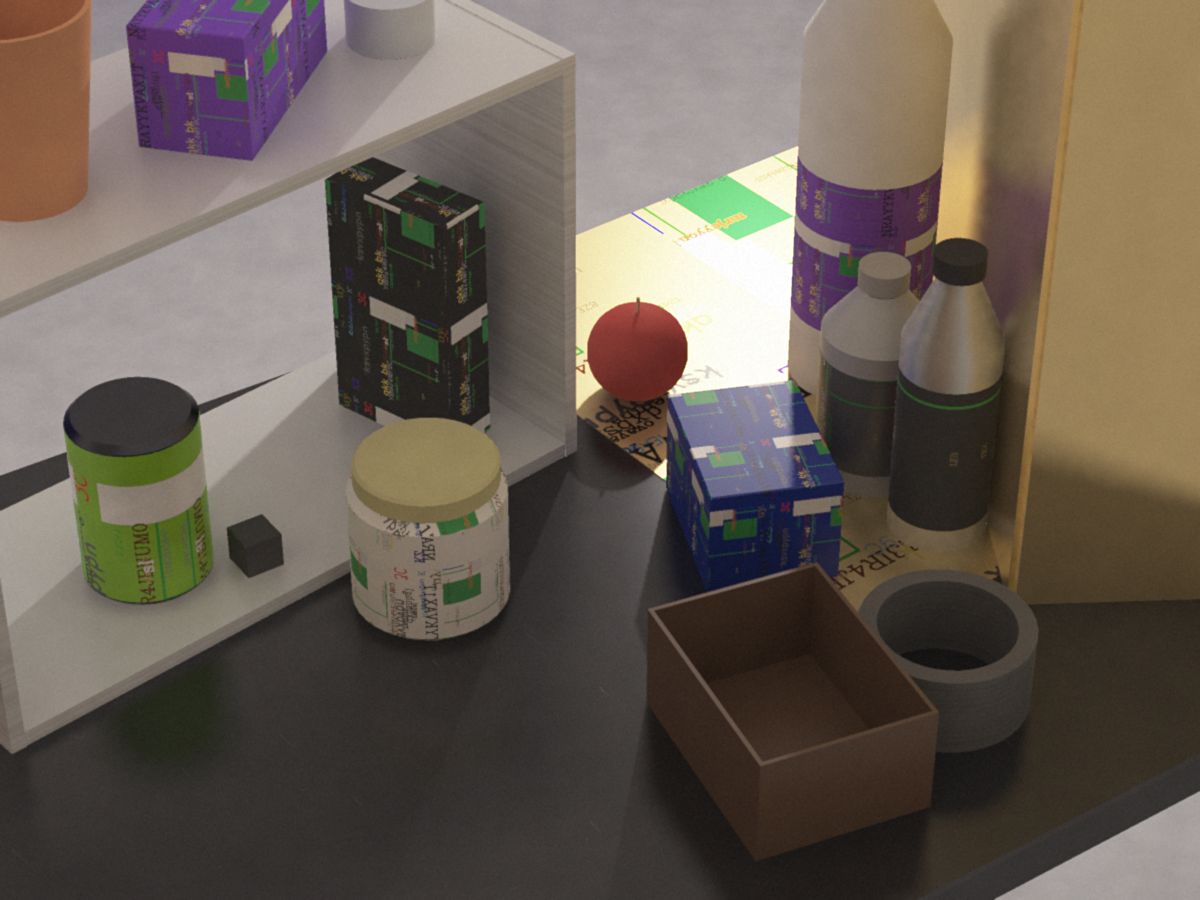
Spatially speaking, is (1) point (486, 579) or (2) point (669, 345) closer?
(1) point (486, 579)

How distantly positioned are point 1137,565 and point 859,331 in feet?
0.68

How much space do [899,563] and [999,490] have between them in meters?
0.07

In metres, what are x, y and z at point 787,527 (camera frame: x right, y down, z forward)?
(0.106, 0.044, 1.559)

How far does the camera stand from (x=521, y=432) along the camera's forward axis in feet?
5.54

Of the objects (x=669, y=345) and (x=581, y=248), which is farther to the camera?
(x=581, y=248)

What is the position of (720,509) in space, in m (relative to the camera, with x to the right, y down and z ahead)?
(0.067, 0.033, 1.542)

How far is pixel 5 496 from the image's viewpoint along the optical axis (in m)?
1.65

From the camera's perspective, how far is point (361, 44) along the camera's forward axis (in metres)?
1.53

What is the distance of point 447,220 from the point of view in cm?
158.0

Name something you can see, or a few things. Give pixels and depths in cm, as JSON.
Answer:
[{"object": "box", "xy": [752, 482], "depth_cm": 154.8}]

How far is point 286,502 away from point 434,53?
28.5cm

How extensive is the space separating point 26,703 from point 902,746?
46.9cm

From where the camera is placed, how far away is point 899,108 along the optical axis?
1609 millimetres

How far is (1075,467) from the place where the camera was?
59.65 inches

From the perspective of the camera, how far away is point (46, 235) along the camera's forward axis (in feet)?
4.51

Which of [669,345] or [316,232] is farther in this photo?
[316,232]

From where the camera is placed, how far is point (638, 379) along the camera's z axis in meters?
1.70
